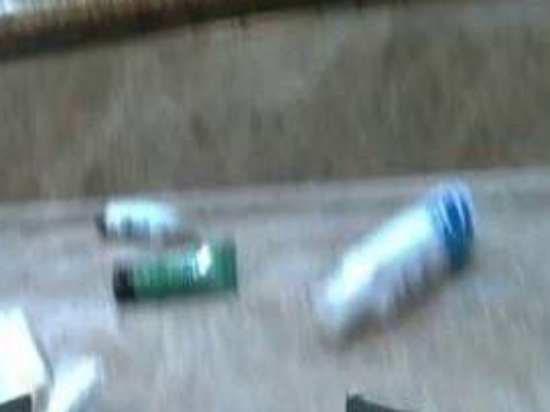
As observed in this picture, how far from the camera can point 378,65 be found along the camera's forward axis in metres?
0.631

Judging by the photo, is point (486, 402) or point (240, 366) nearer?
point (486, 402)

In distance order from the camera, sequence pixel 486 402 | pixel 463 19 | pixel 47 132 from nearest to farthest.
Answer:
pixel 486 402, pixel 463 19, pixel 47 132

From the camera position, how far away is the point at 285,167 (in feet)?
2.189

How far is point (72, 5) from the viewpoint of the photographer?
0.646 metres

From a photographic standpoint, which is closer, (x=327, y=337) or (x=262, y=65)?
(x=327, y=337)

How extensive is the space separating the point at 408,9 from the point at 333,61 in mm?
73

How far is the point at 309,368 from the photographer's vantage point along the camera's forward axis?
1.456ft

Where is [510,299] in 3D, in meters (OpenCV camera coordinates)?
(0.157, 0.048, 0.488)

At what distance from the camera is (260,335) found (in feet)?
1.566

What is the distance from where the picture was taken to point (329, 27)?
2.066ft

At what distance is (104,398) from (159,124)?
290mm

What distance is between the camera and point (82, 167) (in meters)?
0.702

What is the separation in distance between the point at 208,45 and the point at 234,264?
19.3cm

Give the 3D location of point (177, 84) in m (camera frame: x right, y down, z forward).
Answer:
(-0.100, -0.092, 0.664)

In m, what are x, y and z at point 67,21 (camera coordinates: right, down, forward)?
(-0.213, -0.143, 0.657)

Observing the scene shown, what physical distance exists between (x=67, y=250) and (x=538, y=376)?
415 millimetres

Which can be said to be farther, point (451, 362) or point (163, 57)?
point (163, 57)

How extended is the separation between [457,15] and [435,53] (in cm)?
3.0

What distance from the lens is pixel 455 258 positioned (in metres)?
0.513

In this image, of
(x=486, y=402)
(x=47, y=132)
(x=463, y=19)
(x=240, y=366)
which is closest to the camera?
(x=486, y=402)

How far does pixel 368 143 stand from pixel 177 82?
190mm

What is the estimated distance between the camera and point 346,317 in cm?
45.9
